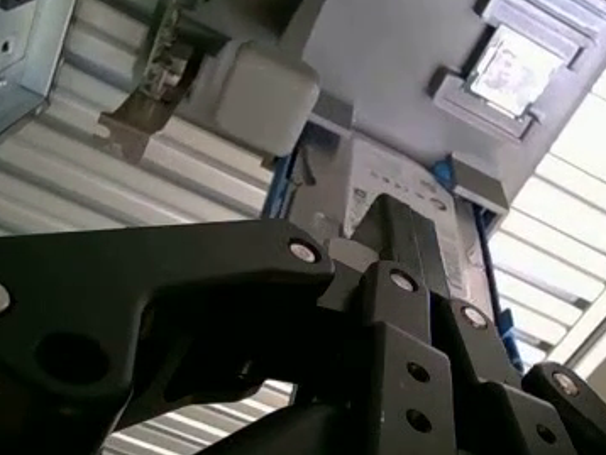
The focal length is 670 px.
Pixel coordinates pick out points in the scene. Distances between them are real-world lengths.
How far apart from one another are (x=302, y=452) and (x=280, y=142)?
0.157 metres

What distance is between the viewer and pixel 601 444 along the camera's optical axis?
99 millimetres

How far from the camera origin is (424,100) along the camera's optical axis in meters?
0.350

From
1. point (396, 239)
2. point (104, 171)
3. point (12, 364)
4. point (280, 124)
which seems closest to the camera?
point (12, 364)

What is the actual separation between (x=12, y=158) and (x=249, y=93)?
9.27 inches

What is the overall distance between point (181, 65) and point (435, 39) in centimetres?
12.5

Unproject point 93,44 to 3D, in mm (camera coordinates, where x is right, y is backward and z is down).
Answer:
(-108, -364, -95)

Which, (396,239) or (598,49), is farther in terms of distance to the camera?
(598,49)

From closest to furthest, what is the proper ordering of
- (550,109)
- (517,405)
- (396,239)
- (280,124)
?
(517,405) → (396,239) → (280,124) → (550,109)

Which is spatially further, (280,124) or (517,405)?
(280,124)

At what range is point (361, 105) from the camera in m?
0.356

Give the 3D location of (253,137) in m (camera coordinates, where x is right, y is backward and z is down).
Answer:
(-0.016, -0.224, -0.029)

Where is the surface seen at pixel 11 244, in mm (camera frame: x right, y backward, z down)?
(-35, -83, 2)

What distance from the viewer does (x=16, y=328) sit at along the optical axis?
7.1 centimetres

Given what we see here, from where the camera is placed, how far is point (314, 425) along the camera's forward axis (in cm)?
8.3

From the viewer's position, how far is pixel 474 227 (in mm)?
330

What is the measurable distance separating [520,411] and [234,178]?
1.034 feet

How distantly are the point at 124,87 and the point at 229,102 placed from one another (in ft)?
0.571

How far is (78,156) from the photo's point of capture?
0.397 m

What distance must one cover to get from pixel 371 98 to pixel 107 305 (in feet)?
0.952

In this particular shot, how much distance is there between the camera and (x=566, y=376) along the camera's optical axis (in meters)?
0.114

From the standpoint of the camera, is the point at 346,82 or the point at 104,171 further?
the point at 104,171

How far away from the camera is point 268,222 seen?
11.6 centimetres
